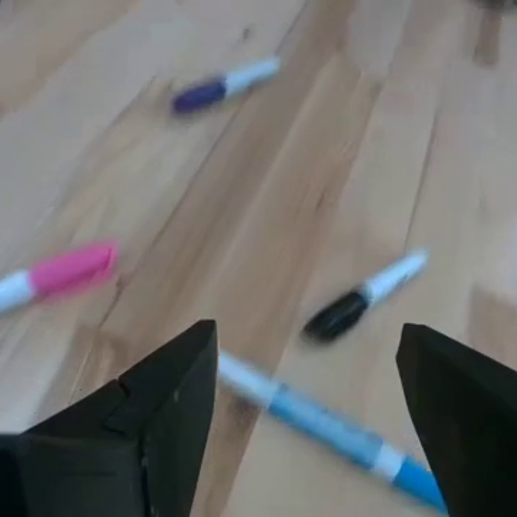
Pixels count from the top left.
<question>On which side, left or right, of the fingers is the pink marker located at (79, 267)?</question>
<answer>Left.</answer>
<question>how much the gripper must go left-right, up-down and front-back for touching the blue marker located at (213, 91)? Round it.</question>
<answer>4 centimetres left, 6 centimetres up, 19 centimetres forward.</answer>
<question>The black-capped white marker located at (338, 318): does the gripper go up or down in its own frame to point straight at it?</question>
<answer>Down.</answer>
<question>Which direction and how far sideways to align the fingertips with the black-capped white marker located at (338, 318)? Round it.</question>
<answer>2 centimetres right.</answer>
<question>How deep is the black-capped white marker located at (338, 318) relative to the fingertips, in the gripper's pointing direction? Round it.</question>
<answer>Around 10 centimetres.</answer>
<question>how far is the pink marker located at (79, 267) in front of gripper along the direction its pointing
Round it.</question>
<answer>Around 9 centimetres.</answer>
